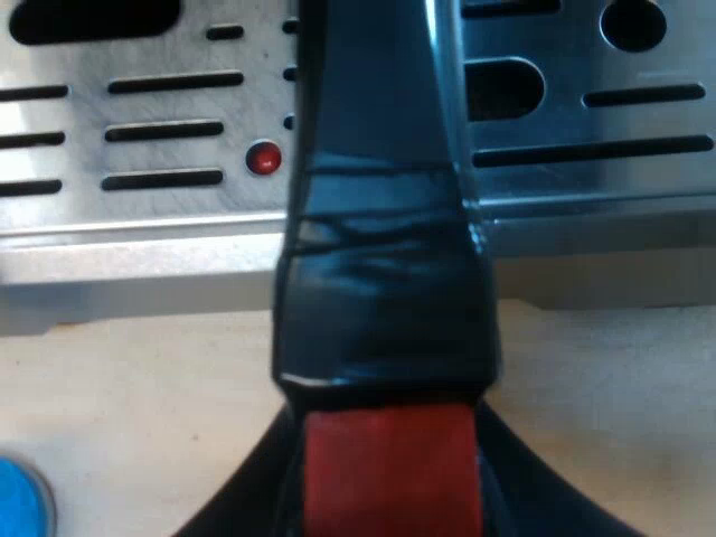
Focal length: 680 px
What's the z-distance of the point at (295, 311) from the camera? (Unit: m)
I'd estimate 0.087m.

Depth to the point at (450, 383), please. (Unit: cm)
Approximately 8.3cm.

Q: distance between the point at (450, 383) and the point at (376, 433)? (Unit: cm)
It's about 1.1cm.

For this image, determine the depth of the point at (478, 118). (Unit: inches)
About 8.0in.

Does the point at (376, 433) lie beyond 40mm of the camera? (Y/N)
Y

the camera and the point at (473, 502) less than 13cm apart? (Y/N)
Y

